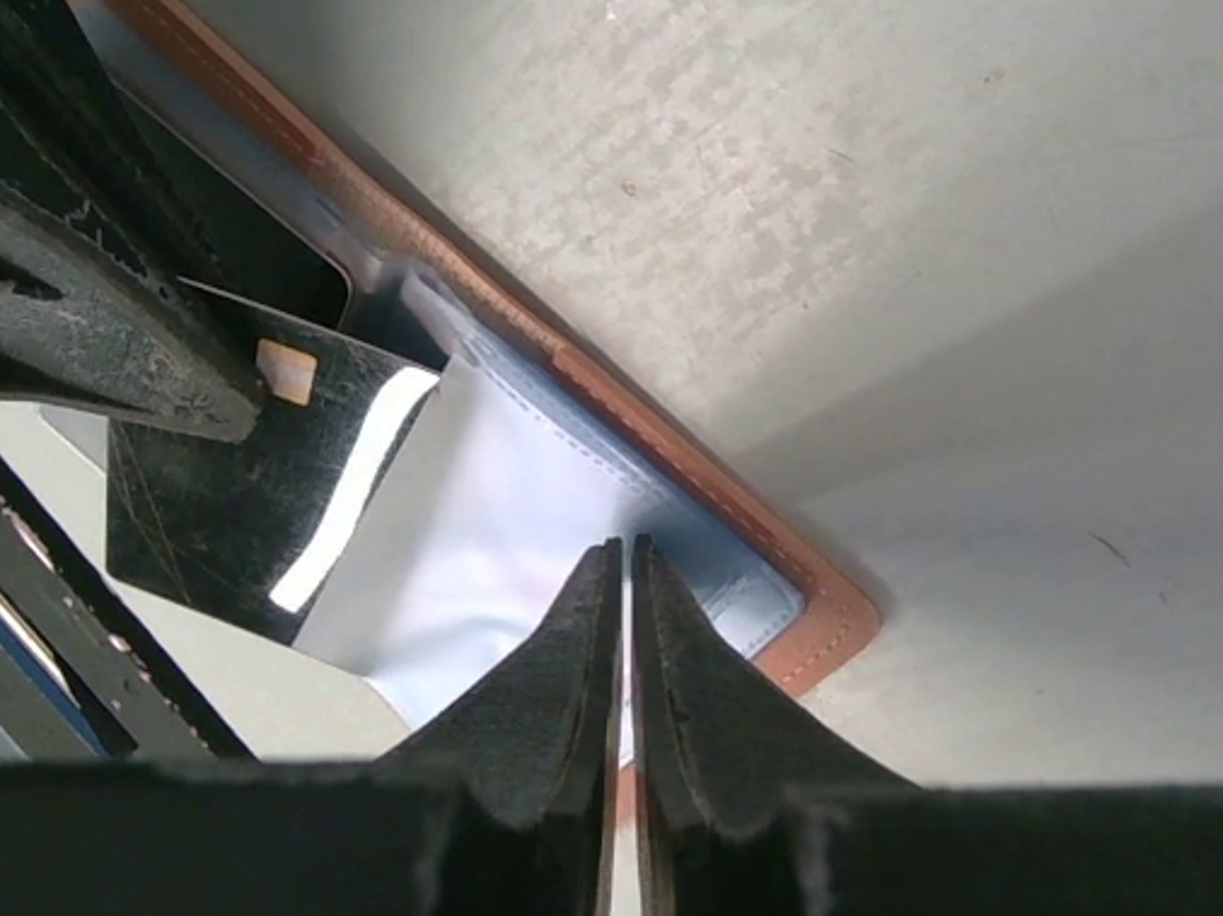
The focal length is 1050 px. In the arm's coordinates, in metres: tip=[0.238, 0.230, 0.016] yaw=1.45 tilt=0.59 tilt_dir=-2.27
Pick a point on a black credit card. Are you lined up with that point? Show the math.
Black credit card: pixel (211, 508)
Spot straight below the gripper: (649, 538)
Error right in the image ≈ -0.072 m
Error up in the image ≈ -0.008 m (as if seen from straight overhead; perspective puts the point's pixel above the landing spot)
Image right, in the arm's axes = (cos(yaw), sin(yaw)) = (cos(1.45), sin(1.45)) = (0.121, 0.993)
Image up, in the arm's axes = (-sin(yaw), cos(yaw)) = (-0.993, 0.121)
Move = error right * image right + error up * image up = -0.072 * (0.121, 0.993) + (-0.008) * (-0.993, 0.121) = (-0.001, -0.072) m
Goal = tip + move = (0.238, 0.230) + (-0.001, -0.072) = (0.237, 0.158) m
Length of the move = sqrt((-0.001)^2 + (-0.072)^2) = 0.072 m
Lined up (within 0.02 m)? 0.072 >= 0.02, so no
